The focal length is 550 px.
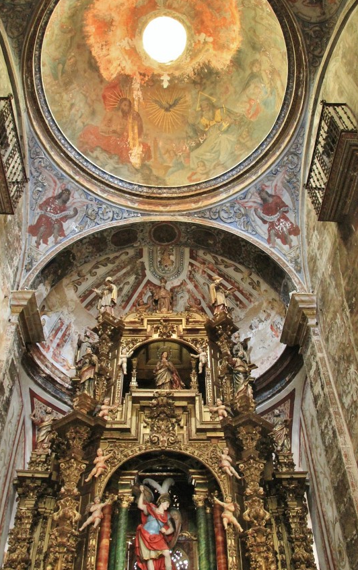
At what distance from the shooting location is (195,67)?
51.5ft

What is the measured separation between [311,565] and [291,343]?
4.74m

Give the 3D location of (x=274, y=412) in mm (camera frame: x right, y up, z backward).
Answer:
(2406, -3192, -13683)

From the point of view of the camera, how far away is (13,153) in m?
12.2

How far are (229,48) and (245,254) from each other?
5692 millimetres

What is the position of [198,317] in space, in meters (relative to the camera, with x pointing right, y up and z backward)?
(0.53, -0.87, -14.71)

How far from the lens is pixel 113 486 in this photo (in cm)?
1103

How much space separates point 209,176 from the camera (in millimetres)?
15499

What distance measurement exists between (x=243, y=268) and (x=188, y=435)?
551 centimetres

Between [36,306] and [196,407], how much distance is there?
4.30 metres

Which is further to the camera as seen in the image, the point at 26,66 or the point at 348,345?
the point at 26,66

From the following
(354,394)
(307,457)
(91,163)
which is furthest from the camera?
(91,163)

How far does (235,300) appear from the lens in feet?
51.7

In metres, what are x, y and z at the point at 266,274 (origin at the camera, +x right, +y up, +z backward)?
(2.30, 0.28, -14.50)

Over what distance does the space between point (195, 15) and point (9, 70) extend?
5.57 meters

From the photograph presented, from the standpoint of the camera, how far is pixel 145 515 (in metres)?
10.8

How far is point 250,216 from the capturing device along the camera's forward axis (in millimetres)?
14696

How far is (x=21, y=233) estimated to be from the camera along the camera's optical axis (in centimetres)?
1347

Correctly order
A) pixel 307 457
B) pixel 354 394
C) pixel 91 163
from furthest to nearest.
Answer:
pixel 91 163
pixel 307 457
pixel 354 394

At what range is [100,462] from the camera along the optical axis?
10.8 m

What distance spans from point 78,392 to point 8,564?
3716 millimetres

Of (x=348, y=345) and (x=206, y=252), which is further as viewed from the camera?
(x=206, y=252)

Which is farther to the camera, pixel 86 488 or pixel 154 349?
pixel 154 349
